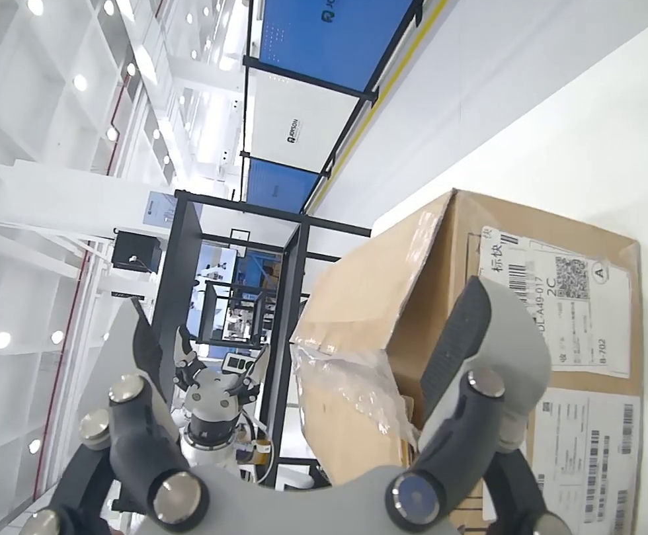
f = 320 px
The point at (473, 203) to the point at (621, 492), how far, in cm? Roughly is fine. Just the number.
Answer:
21
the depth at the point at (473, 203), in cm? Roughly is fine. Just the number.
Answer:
20
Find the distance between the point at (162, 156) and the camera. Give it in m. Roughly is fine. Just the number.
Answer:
5.42
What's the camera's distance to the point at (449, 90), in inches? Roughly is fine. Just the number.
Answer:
66
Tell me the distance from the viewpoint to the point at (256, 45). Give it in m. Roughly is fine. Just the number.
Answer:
2.48
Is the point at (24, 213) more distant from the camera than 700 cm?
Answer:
No.
